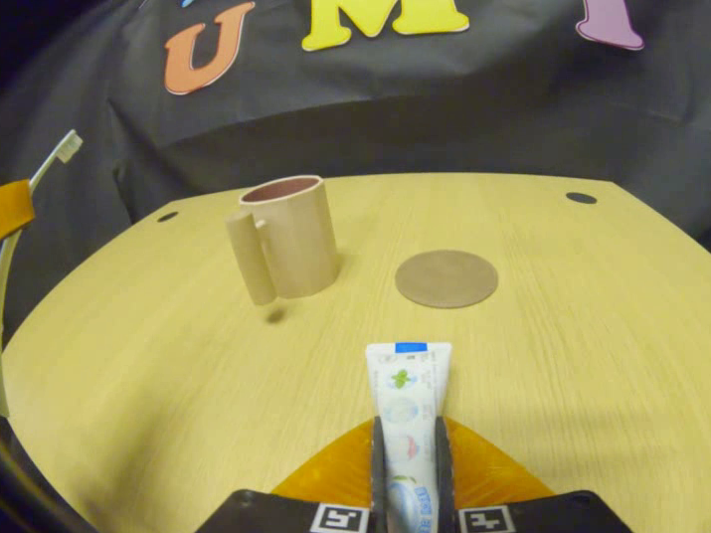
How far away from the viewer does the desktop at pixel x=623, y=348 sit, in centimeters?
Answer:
About 15.5 cm
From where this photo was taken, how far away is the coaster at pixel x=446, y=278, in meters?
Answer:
About 0.264 m
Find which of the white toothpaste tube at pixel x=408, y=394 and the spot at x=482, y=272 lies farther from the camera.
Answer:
The spot at x=482, y=272
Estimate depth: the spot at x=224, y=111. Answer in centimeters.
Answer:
About 63.2 cm
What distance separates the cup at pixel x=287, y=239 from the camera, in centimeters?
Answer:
About 24.9 cm
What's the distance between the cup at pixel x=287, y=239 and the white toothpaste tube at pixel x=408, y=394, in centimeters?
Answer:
About 16.4 cm
